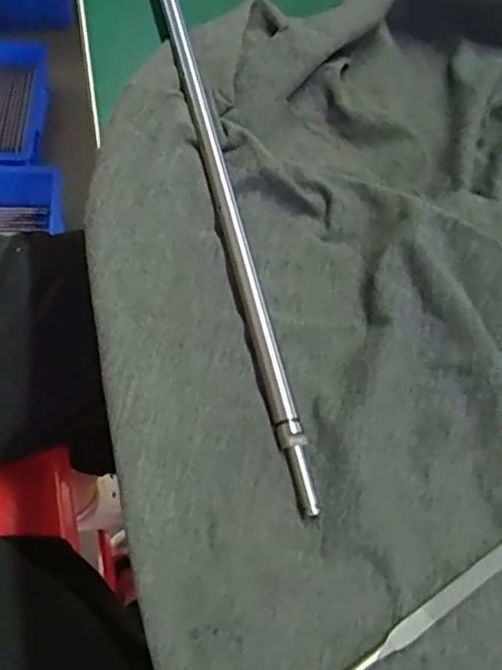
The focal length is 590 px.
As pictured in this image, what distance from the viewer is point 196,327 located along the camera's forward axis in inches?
7.84

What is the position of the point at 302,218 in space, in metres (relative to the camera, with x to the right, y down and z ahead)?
(0.018, -0.045, 0.228)

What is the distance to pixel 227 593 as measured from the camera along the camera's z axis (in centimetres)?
16.4

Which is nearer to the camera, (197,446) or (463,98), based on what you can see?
(197,446)

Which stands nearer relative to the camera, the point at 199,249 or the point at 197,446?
the point at 197,446

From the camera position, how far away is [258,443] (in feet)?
0.609

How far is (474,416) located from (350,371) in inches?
1.53

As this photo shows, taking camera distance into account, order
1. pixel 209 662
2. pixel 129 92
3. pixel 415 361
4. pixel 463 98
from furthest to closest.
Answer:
pixel 463 98 > pixel 129 92 > pixel 415 361 > pixel 209 662

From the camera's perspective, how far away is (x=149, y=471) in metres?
0.173

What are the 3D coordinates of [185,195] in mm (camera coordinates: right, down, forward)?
(-26, -53, 218)

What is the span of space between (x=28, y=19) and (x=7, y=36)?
0.053 m

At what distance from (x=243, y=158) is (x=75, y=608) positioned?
1.075ft

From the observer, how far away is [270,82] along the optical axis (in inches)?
9.37

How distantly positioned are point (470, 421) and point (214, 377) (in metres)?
0.079

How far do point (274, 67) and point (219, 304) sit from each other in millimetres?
107

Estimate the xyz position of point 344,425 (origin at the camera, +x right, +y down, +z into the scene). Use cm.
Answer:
(2.7, 2.7, 18.8)

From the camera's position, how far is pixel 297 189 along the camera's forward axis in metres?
0.226

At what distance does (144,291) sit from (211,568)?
89 mm

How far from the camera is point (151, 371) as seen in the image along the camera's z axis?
0.616 ft

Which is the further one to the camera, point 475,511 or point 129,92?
point 129,92

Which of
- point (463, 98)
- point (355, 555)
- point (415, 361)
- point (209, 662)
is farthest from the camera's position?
point (463, 98)

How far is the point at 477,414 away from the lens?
7.77 inches

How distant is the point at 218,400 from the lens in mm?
191
